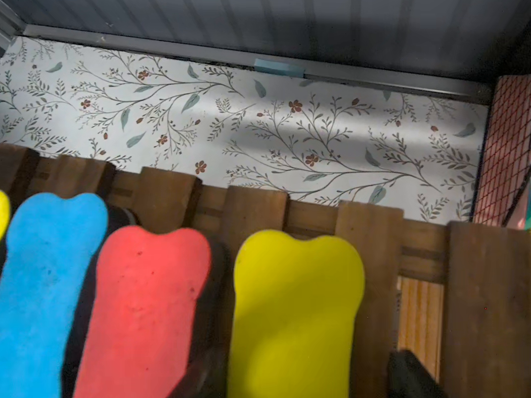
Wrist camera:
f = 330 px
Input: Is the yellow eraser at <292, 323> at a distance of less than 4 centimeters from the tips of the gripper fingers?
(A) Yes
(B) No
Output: (A)
